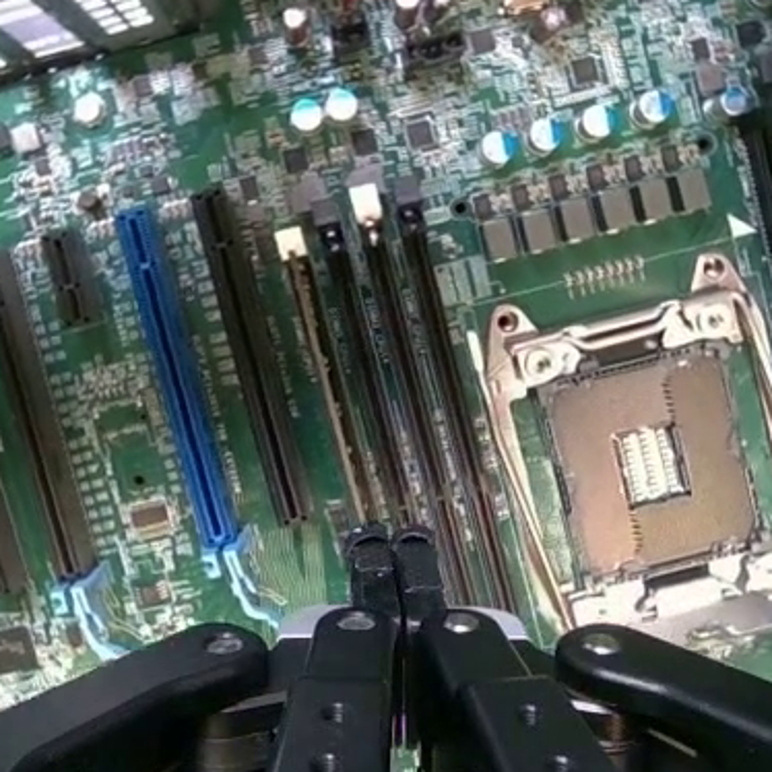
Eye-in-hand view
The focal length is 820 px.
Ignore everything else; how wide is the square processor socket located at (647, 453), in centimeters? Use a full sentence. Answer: Side to side, the width of the square processor socket located at (647, 453) is about 4.7 centimeters.
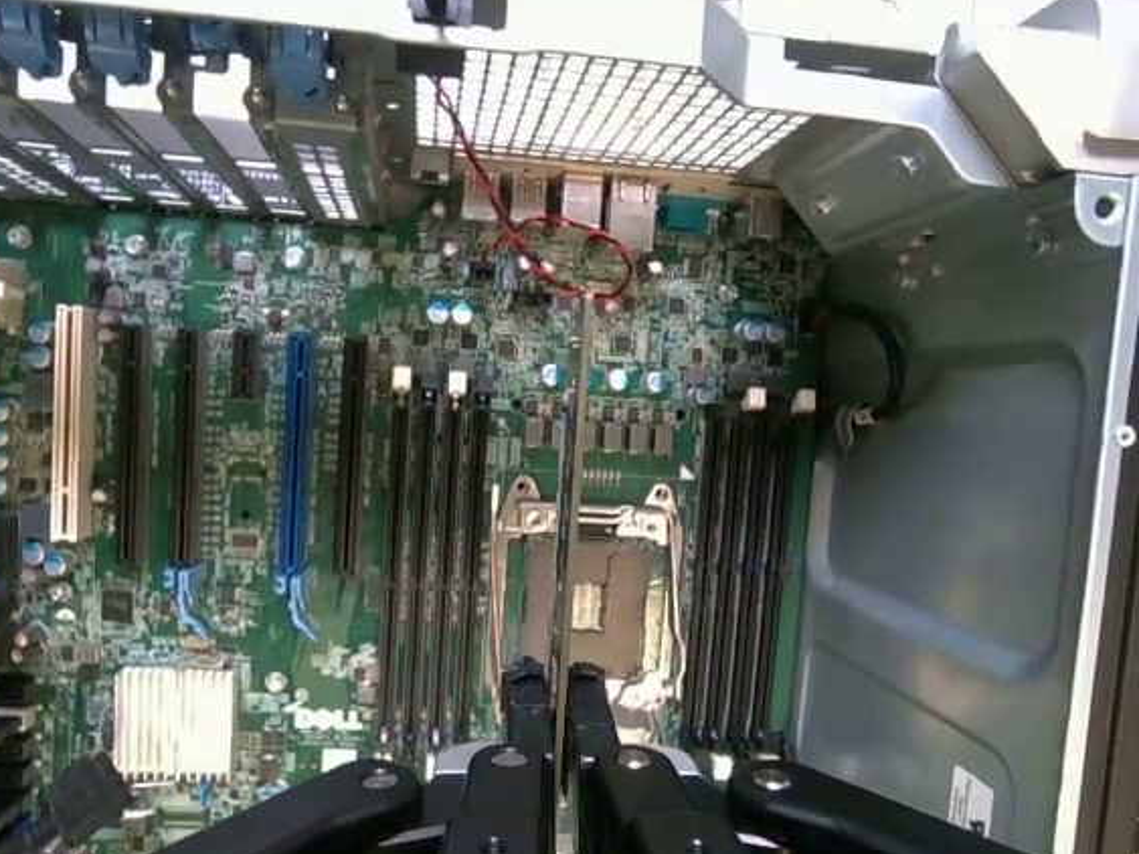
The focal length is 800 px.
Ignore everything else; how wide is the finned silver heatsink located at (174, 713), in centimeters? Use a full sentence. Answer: Side to side, the width of the finned silver heatsink located at (174, 713) is about 4.3 centimeters.
